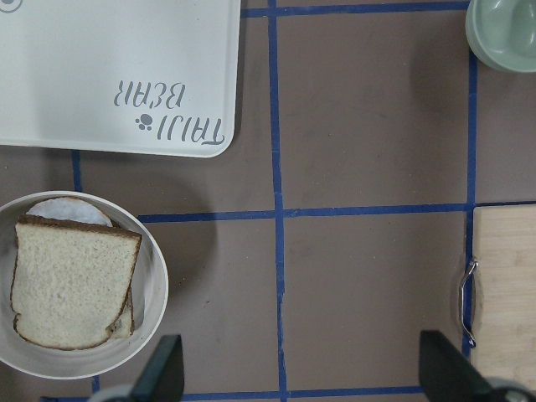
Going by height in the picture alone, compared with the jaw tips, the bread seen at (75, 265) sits higher.
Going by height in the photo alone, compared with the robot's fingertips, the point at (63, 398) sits lower.
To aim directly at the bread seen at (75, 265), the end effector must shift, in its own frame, down.
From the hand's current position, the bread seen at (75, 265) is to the left.
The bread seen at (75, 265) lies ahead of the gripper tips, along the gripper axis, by 26.6 cm.
